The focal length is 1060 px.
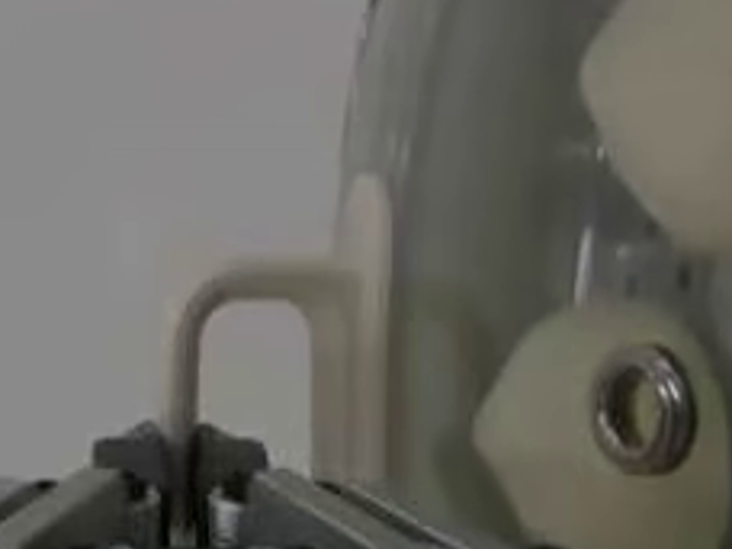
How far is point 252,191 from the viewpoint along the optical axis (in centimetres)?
58.2

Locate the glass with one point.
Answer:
[496, 85]

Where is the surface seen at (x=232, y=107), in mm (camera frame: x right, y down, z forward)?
(-75, -93, 586)

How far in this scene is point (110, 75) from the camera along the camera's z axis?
1.875ft

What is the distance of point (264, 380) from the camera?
0.570 m

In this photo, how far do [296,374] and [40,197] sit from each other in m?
0.168

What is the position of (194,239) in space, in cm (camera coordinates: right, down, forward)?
(-9.4, -1.9, 57.1)

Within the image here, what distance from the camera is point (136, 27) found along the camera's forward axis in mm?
578

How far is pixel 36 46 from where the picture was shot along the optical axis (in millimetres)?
563

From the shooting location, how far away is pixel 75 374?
545 millimetres

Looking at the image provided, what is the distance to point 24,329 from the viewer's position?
0.541 metres

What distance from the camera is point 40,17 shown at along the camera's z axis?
22.28 inches
